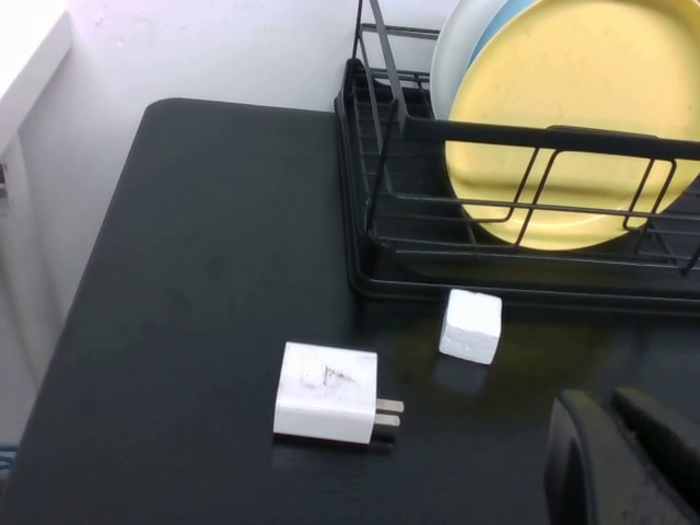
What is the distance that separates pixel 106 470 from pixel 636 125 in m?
0.427

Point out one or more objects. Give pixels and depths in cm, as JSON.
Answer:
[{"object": "white charger", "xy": [329, 392], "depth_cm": 36.0}, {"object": "tabletop", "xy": [209, 275], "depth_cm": 46.4}]

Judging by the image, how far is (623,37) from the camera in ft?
1.519

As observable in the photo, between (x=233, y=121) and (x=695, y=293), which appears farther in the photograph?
(x=233, y=121)

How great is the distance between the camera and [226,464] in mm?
348

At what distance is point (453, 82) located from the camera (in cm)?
50.9

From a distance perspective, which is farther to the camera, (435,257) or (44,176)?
(44,176)

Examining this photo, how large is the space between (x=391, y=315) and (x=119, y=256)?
0.196m

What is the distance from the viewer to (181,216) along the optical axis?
0.514 m

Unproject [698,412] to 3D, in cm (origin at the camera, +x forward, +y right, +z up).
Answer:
(41.4, 21.9, -8.8)

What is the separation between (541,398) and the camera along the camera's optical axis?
1.346 feet

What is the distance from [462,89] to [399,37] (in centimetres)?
24.3

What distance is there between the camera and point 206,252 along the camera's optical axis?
1.583 feet

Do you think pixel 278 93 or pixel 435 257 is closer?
pixel 435 257

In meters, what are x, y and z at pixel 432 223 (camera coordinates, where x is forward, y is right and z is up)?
(0.524, 0.069, 0.038)

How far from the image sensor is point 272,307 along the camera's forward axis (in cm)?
44.5

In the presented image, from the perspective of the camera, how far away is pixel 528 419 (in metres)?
0.396

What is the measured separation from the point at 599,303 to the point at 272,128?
34.3cm
